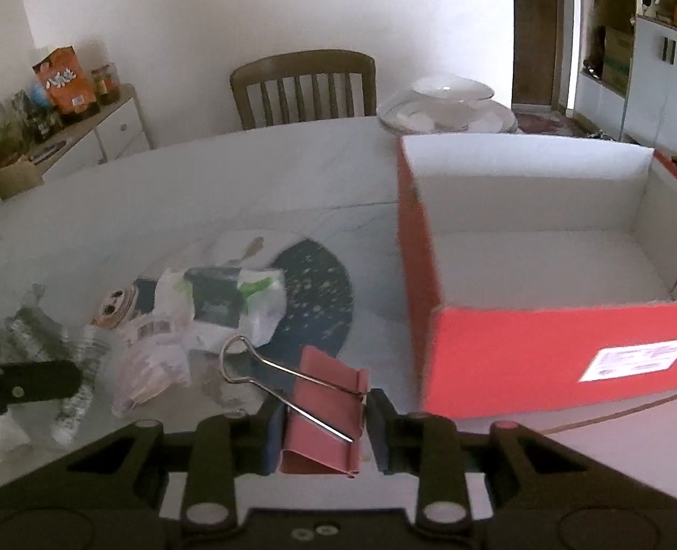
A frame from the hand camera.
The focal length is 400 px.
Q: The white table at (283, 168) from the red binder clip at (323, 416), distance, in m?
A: The distance is about 0.465 m.
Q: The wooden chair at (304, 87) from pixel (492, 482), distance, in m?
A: The distance is about 1.298 m.
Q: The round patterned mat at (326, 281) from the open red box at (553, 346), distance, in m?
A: The distance is about 0.217 m.
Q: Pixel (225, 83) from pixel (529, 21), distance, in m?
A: The distance is about 2.422 m.
